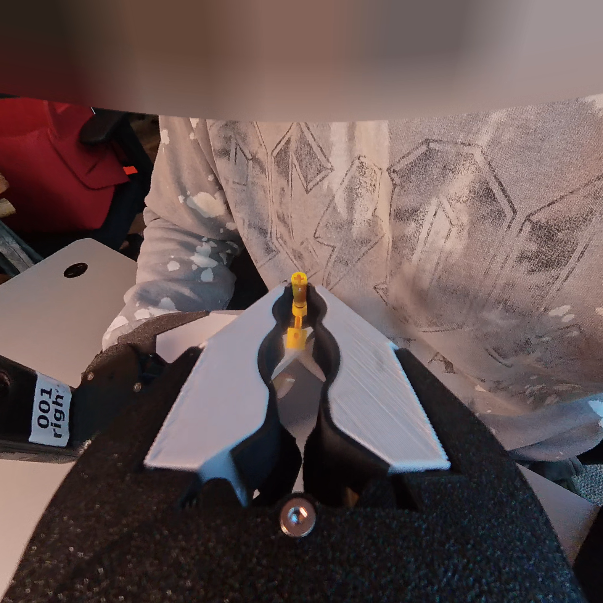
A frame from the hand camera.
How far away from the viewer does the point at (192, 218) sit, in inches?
14.5 in
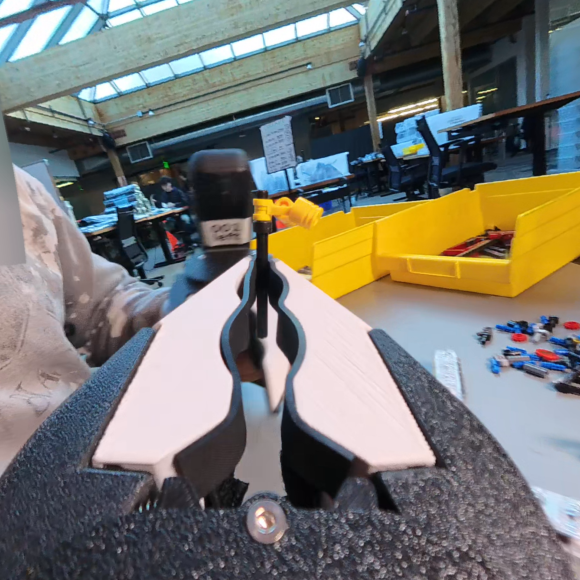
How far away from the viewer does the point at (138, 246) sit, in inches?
162.5 in
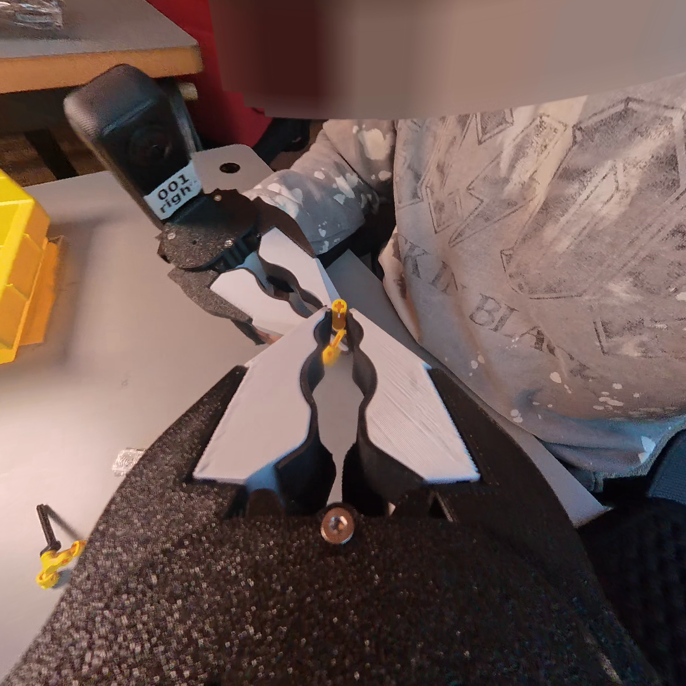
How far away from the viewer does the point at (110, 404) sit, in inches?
10.9 in
